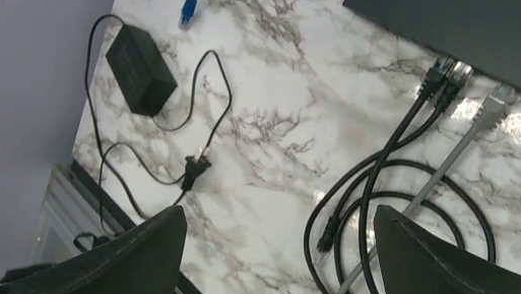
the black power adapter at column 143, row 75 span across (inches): 2.5
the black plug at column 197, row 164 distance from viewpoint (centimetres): 43.4
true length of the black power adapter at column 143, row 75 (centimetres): 11.2
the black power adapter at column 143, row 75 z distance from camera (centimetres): 46.9
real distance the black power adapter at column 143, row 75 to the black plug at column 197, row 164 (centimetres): 13.2
